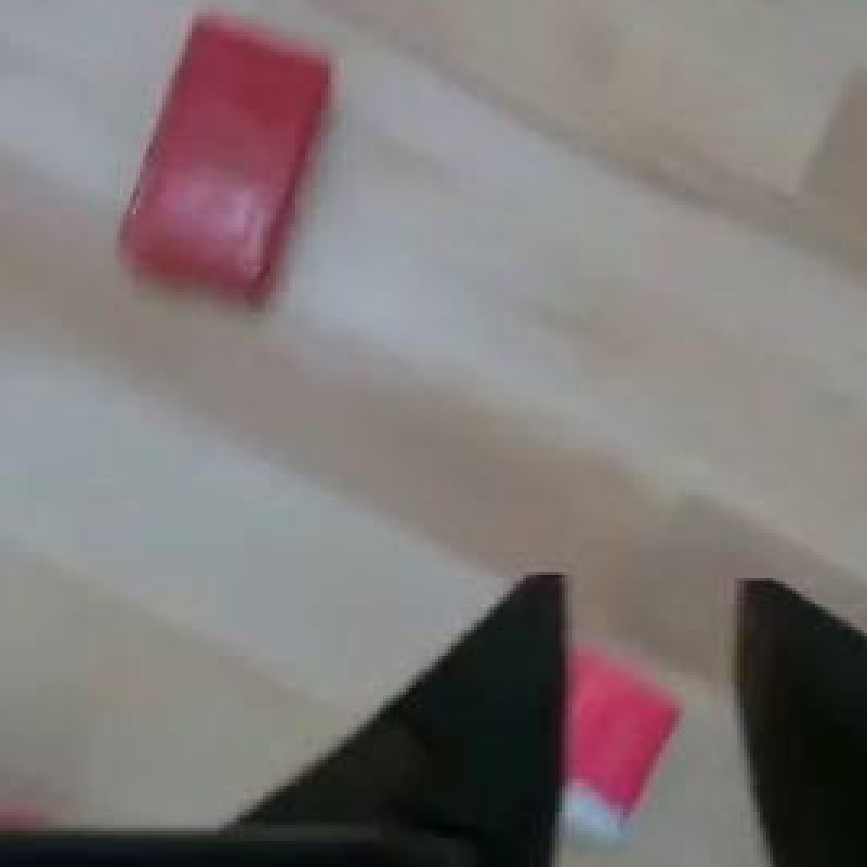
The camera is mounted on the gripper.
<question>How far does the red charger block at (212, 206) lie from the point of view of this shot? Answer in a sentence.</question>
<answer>It's about 25.1 cm away.</answer>
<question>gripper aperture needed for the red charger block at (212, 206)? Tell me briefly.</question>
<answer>3.5 cm or so.</answer>
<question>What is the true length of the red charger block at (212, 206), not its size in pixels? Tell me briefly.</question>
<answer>Best guess, 6.3 cm.</answer>
